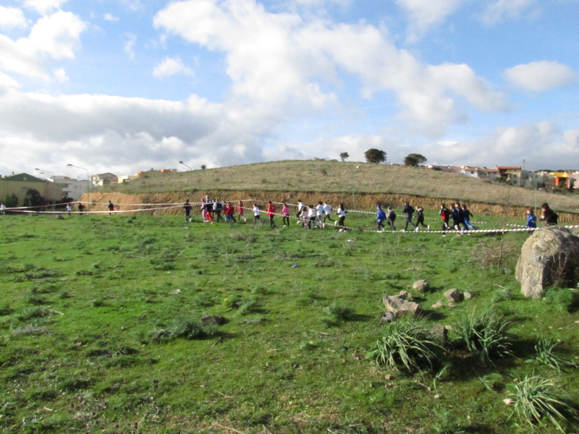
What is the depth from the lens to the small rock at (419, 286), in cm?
981.2
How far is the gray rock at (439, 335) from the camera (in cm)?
671.9
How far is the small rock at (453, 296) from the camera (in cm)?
881.2
